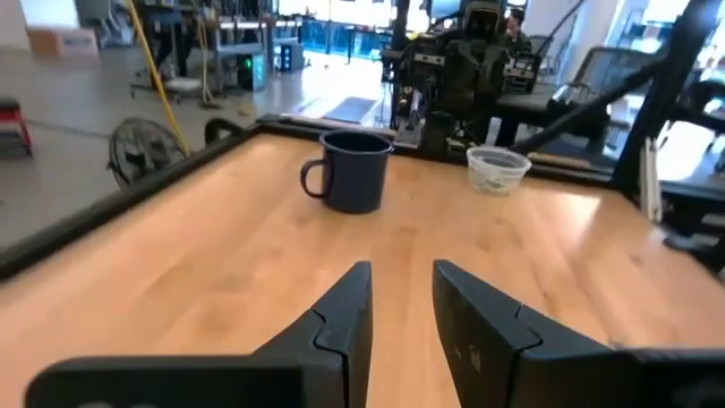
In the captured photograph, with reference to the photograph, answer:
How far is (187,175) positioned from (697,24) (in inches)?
32.28

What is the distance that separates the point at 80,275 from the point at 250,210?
197mm

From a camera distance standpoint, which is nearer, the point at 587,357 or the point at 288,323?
the point at 587,357

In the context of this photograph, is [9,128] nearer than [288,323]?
No

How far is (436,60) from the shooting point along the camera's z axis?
21.24 inches

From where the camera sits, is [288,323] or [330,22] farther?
[330,22]

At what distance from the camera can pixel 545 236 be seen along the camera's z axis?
509 millimetres

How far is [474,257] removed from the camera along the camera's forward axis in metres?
0.443

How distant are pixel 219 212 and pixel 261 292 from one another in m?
0.171

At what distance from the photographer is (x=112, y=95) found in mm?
4200

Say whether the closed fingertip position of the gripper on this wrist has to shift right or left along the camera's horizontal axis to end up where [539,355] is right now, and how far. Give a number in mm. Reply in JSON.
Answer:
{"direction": "right", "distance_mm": 17}

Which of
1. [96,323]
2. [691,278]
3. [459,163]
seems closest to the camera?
[96,323]

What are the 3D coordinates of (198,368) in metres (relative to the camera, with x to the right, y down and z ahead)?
(-0.016, 0.015, 0.035)

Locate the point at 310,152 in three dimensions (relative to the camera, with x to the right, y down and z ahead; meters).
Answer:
(-0.107, -0.109, 0.716)

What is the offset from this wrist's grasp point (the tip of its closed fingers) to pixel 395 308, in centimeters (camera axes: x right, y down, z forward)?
(1.9, 7.6, 23.9)

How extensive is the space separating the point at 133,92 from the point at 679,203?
5187 millimetres

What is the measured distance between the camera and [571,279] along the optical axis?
16.61 inches

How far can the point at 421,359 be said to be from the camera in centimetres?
29.8

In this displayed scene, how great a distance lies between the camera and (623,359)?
0.038 meters

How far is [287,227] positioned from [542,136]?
52.5 centimetres

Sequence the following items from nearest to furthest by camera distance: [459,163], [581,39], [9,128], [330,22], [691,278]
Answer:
[691,278] → [459,163] → [9,128] → [581,39] → [330,22]

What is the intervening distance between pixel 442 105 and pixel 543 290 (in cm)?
40.8

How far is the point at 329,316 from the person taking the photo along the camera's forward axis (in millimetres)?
71

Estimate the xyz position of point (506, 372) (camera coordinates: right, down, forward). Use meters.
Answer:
(0.024, 0.028, 0.062)

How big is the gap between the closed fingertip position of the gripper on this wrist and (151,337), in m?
0.268

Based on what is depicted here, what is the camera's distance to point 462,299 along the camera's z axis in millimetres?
80

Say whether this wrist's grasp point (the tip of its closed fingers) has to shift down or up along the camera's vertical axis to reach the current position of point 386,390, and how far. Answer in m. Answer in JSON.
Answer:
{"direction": "down", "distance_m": 0.115}
